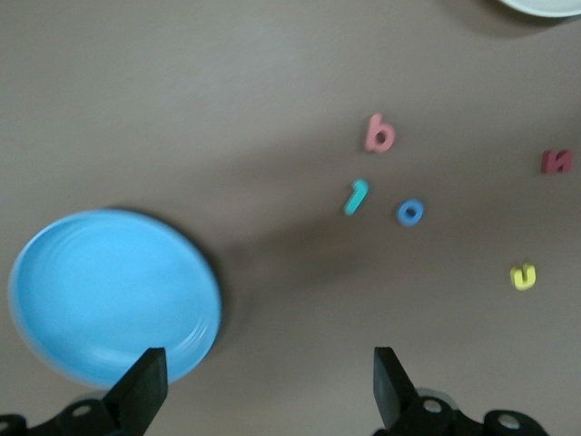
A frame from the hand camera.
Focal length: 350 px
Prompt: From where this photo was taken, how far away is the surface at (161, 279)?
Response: 35.1 centimeters

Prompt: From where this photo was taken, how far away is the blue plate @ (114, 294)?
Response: 35.6 centimeters

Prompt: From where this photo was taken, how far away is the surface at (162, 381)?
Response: 14.5 centimeters

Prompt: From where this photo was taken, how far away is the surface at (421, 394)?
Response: 42.4 centimeters

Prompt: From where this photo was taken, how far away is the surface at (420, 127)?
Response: 33.2 centimeters

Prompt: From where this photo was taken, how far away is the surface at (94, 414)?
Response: 10.1 centimeters

